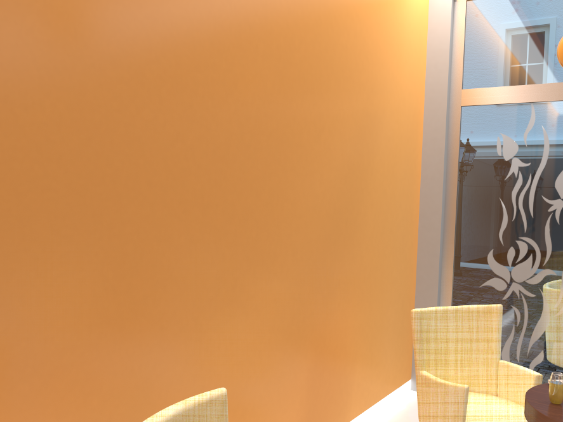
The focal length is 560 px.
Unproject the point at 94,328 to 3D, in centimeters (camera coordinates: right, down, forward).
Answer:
(-67, 42, 204)

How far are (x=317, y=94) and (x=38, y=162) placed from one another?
1861mm

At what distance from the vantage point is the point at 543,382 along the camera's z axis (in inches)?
174

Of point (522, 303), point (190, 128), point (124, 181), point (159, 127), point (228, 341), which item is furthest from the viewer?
point (522, 303)

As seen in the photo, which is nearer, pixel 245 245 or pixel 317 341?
pixel 245 245

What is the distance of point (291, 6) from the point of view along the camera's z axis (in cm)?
304

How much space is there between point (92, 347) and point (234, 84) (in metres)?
1.33

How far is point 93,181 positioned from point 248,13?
1220 millimetres

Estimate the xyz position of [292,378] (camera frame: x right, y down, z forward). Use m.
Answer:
(0.07, 0.96, 3.21)

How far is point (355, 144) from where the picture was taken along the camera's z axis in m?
3.77

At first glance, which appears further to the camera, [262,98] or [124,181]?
[262,98]

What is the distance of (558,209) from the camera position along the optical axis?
14.4 feet

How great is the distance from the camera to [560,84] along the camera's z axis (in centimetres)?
438

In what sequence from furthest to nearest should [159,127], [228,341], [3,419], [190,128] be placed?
[228,341] → [190,128] → [159,127] → [3,419]

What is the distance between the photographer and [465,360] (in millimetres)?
3528

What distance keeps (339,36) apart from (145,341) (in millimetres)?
2239

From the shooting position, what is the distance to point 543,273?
444cm

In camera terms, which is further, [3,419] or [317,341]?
[317,341]

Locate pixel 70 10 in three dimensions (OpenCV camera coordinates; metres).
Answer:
(-0.70, -0.67, 1.90)

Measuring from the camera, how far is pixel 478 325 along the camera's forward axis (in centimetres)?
354

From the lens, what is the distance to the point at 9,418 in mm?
1774

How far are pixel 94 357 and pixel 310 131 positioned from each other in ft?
5.88

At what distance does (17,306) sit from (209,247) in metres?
0.93
